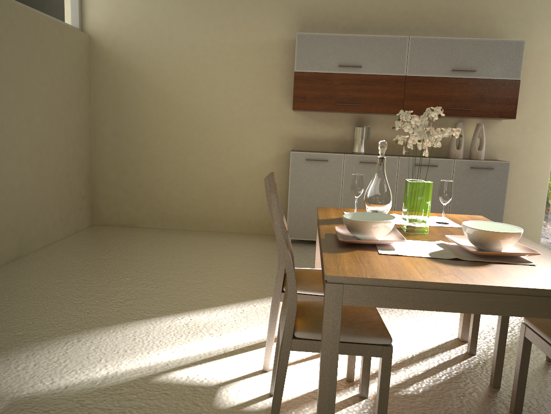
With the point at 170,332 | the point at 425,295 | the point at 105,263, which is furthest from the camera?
the point at 105,263

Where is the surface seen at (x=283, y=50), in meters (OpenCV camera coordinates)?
(0.09, -1.74, 5.32)

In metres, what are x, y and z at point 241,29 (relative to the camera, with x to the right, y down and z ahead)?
(-0.37, -1.97, 5.31)

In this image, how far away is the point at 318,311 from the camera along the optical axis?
6.78 ft

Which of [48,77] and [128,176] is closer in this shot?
[48,77]

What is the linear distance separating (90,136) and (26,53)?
1.44 m

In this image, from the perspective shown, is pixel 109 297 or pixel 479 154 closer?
pixel 109 297

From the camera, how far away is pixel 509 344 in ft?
9.75

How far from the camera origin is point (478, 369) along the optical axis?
263cm

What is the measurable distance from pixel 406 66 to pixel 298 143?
55.7 inches

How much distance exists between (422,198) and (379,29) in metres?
3.52

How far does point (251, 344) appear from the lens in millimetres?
2806

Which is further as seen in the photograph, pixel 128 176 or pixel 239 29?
pixel 128 176

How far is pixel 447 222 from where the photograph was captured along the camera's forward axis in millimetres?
2600

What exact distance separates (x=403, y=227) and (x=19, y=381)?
6.59ft

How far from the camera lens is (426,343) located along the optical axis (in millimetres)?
2933

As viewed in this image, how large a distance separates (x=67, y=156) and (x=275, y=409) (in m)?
4.06

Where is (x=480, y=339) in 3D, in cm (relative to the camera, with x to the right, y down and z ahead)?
(130, 84, 301)

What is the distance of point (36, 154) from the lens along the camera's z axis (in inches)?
177

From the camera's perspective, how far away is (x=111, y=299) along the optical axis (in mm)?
3407

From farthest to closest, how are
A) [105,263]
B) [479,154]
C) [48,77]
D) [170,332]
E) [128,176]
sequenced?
[128,176]
[479,154]
[48,77]
[105,263]
[170,332]

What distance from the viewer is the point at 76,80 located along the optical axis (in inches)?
204

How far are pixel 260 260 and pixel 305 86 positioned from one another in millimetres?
1887
